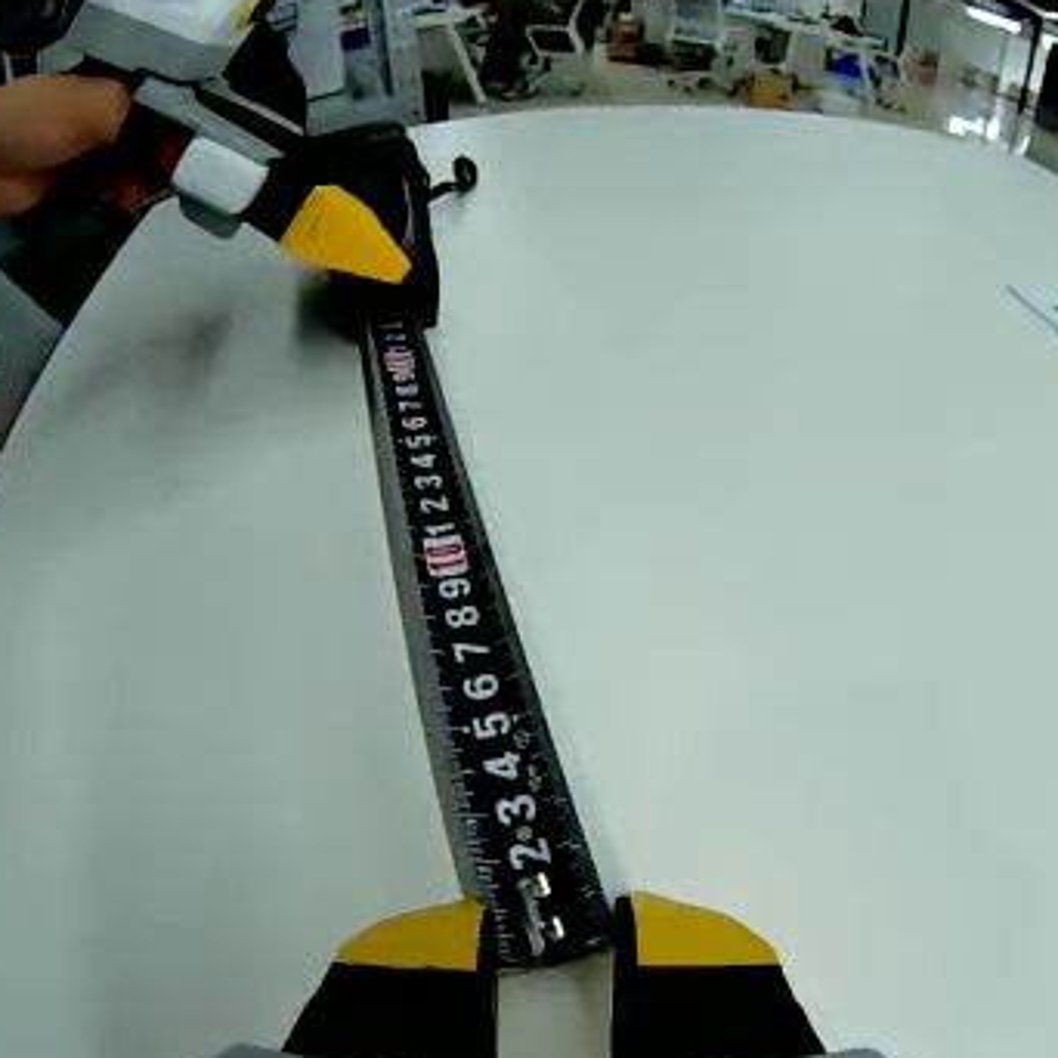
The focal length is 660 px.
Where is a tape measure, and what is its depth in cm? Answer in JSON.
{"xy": [521, 833], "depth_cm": 11.9}
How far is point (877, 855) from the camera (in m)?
0.128
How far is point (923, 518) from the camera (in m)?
0.189
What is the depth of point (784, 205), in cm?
35.5
